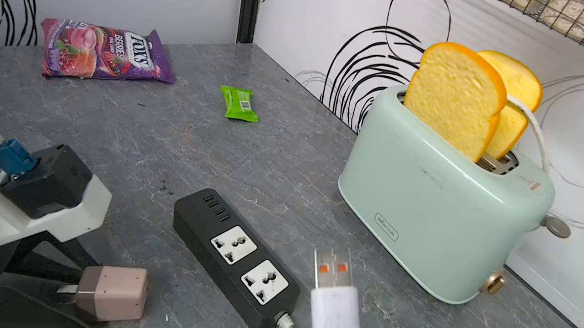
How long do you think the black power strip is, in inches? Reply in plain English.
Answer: Physically, the black power strip is about 6.2 inches in length.
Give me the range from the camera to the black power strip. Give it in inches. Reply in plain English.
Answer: The black power strip has a depth from the camera of 12.5 inches.
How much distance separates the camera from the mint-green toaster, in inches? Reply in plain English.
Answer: Relative to the camera, the mint-green toaster sits at a depth of 13.6 inches.
